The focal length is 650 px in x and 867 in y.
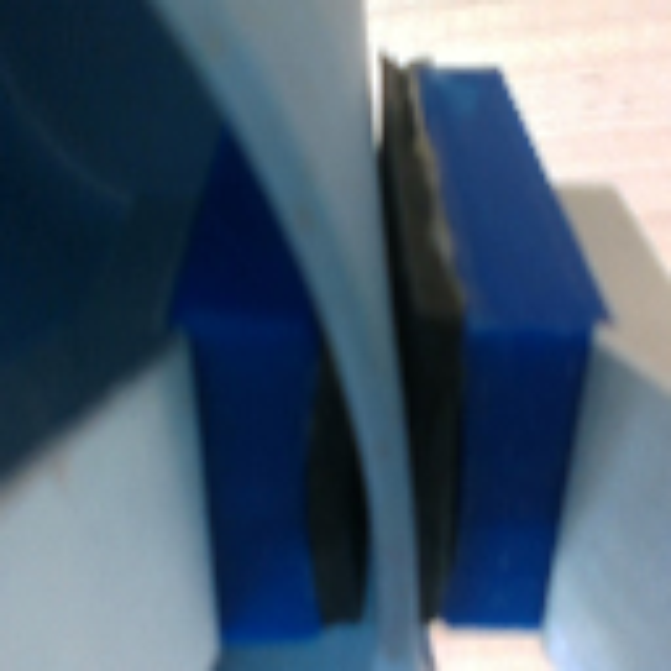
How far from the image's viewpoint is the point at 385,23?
0.20m

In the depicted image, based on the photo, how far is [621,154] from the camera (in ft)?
0.68

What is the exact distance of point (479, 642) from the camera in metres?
0.30

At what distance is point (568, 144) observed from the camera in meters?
0.21

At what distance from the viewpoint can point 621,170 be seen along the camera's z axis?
0.21 m

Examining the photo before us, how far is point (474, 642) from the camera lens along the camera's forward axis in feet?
0.98

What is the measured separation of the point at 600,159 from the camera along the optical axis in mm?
207

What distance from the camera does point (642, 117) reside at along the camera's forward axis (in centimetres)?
20.3
